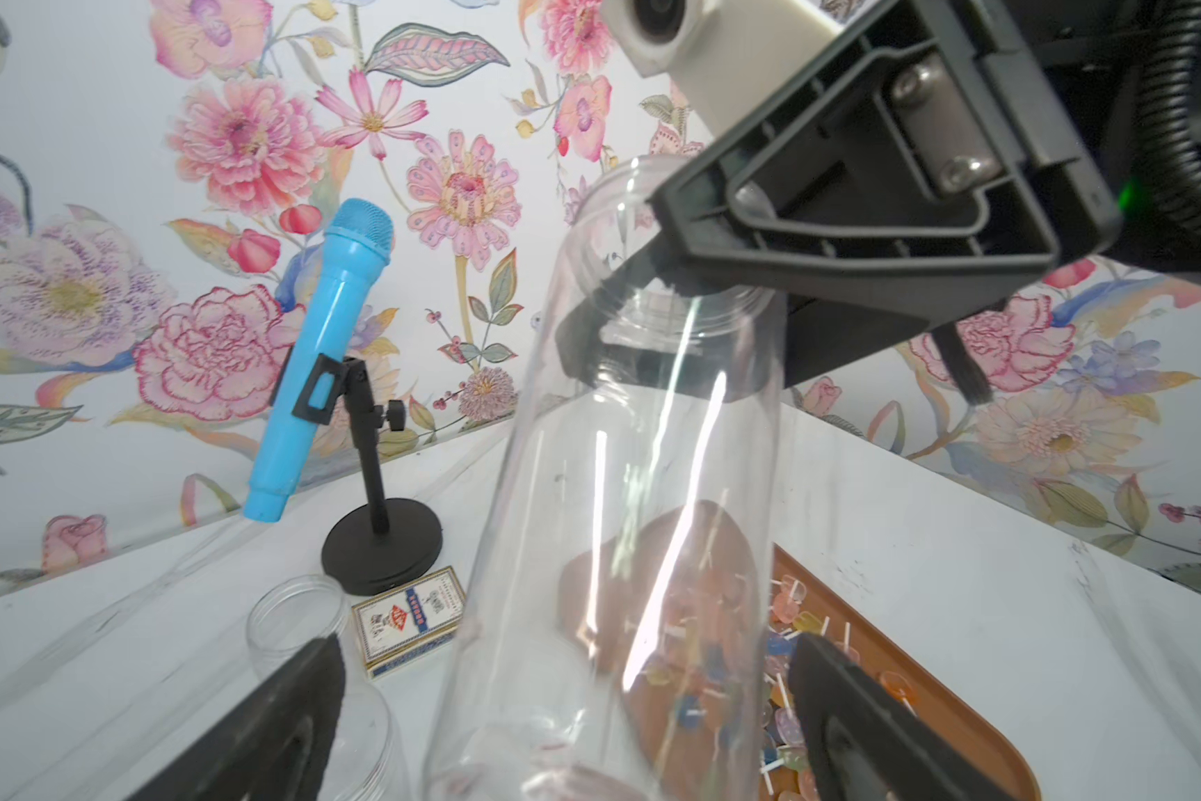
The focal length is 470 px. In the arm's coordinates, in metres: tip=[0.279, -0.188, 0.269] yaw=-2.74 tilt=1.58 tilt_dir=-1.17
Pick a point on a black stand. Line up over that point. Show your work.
Black stand: at (373, 556)
Going straight down, the gripper lands: below the picture
Gap right in the picture ≈ -0.173 m
Gap up in the picture ≈ 0.270 m
Picture right, in the arm's axes = (cos(yaw), sin(yaw)) = (cos(-2.74), sin(-2.74)) = (-0.920, -0.391)
Picture up, in the arm's axes = (-sin(yaw), cos(yaw)) = (0.391, -0.920)
Move = gap right · picture right + gap up · picture up = -0.173 · (-0.920, -0.391) + 0.270 · (0.391, -0.920) = (0.265, -0.181) m
Goal = tip + move = (0.279, -0.188) + (0.265, -0.181) = (0.544, -0.369) m
Length of the move = √(0.265² + (-0.181)²) = 0.321 m
Already lined up (within 0.02 m)? 0.321 ≥ 0.02, so no
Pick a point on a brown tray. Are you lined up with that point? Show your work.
Brown tray: at (938, 707)
Going straight down, the gripper lands: below the picture
Gap right in the picture ≈ 0.289 m
Gap up in the picture ≈ 0.153 m
Picture right, in the arm's axes = (cos(yaw), sin(yaw)) = (cos(-2.74), sin(-2.74)) = (-0.920, -0.391)
Picture up, in the arm's axes = (-sin(yaw), cos(yaw)) = (0.391, -0.920)
Move = gap right · picture right + gap up · picture up = 0.289 · (-0.920, -0.391) + 0.153 · (0.391, -0.920) = (-0.206, -0.254) m
Goal = tip + move = (0.279, -0.188) + (-0.206, -0.254) = (0.073, -0.442) m
Length of the move = √((-0.206)² + (-0.254)²) = 0.327 m
Lined up (within 0.02 m)? 0.327 ≥ 0.02, so no
